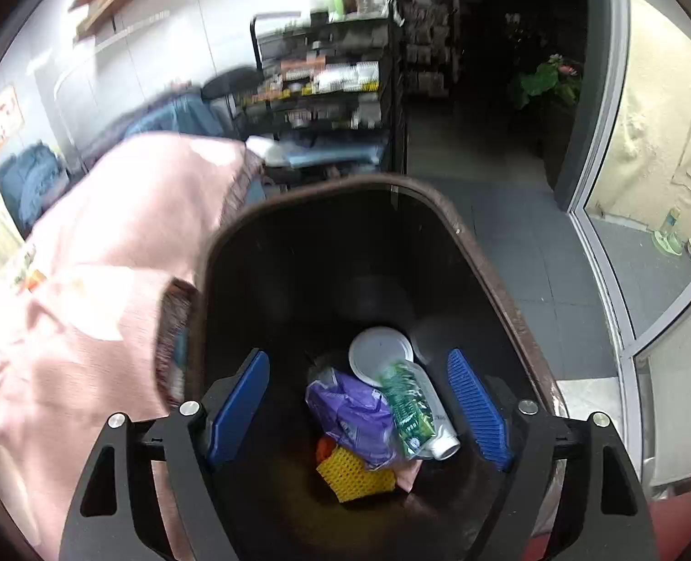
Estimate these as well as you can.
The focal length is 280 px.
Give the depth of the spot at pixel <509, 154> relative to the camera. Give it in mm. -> It's about 1545 millimetres away.
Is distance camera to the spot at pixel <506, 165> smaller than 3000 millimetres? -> Yes.
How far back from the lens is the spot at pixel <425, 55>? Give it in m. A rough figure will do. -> Approximately 2.07 metres.
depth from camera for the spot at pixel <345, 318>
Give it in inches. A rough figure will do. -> The camera is 16 inches from the spot at pixel <345, 318>.
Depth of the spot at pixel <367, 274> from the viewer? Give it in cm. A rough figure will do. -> The depth is 33 centimetres.
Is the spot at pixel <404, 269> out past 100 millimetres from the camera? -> Yes.
